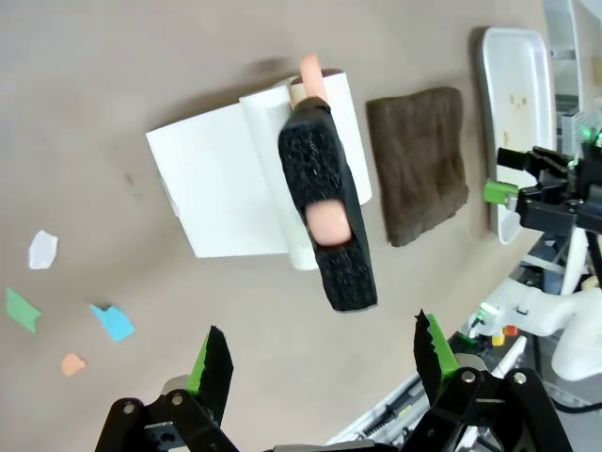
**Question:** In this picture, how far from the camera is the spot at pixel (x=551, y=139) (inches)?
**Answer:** The spot at pixel (x=551, y=139) sits about 24.1 in away.

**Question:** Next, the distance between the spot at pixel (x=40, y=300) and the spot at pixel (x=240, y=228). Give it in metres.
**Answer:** I'd say 0.165 m.

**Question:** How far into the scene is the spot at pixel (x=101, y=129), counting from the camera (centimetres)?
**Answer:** It's roughly 19.4 cm from the lens.

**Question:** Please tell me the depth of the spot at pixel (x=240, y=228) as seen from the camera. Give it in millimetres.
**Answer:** I'd say 229 mm.

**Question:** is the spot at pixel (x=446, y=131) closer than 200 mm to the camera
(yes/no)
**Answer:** No

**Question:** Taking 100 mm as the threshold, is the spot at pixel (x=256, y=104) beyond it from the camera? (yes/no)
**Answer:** Yes

